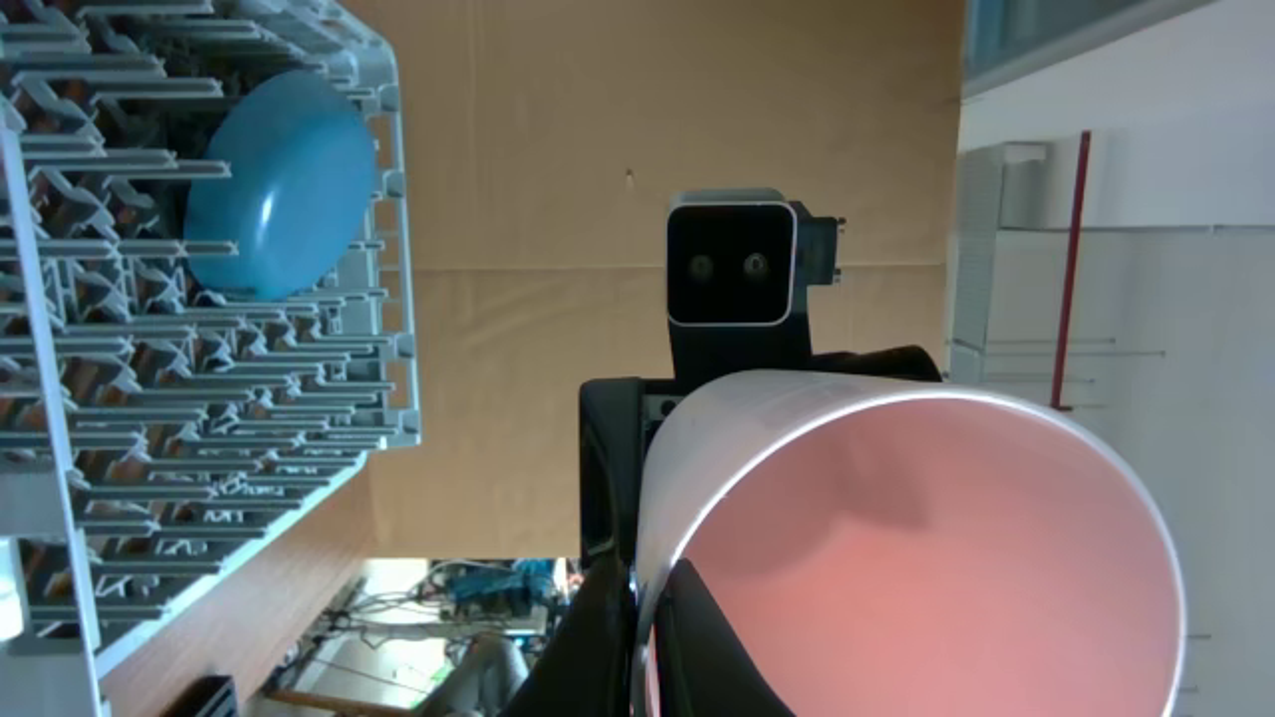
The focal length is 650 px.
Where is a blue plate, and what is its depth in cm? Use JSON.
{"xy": [285, 208], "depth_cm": 48.5}
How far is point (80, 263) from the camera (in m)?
0.405
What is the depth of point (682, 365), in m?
0.226
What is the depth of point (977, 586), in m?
0.116
